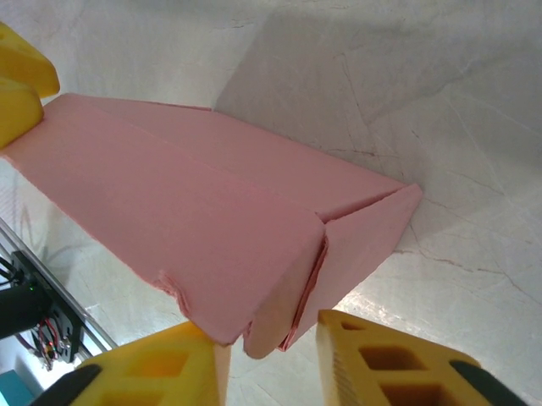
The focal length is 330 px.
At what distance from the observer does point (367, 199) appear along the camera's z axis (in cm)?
12.1

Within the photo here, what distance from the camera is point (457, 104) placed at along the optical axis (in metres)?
0.153

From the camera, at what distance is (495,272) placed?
15.2cm

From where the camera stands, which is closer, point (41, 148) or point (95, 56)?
point (41, 148)

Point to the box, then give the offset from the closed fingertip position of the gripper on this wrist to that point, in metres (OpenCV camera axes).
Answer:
[186, 203], offset (-0.025, -0.035, 0.006)

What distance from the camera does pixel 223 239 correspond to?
8.8 cm

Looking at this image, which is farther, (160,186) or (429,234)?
(429,234)

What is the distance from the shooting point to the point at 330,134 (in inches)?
7.54

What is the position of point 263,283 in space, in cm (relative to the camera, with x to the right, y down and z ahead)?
(-0.1, 1.9, 7.8)

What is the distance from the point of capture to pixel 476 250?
0.155 meters

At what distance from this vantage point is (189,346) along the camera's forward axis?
0.232 ft

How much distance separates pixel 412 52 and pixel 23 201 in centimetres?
53.3

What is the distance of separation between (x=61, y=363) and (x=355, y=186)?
503 mm

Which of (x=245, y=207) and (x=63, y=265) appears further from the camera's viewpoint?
(x=63, y=265)

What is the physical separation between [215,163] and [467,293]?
0.136 metres

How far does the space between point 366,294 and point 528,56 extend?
0.135 m

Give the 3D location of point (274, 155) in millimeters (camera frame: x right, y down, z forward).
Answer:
(4, -23, 155)

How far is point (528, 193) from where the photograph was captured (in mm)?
142
